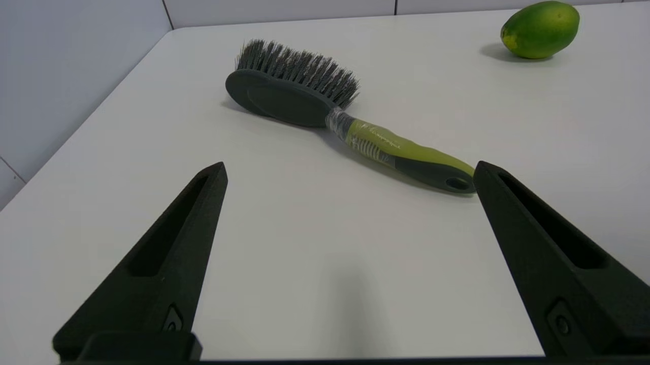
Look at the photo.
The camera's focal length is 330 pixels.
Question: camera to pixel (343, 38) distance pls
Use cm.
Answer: Close to 52 cm.

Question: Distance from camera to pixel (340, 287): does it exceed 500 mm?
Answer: No.

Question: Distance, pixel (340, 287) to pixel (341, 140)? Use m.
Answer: 0.14 m or so.

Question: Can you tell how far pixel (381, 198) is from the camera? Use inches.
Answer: That's 10 in.

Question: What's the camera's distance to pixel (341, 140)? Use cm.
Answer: Estimated at 30 cm.

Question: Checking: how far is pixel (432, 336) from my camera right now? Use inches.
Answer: Maybe 7 in.

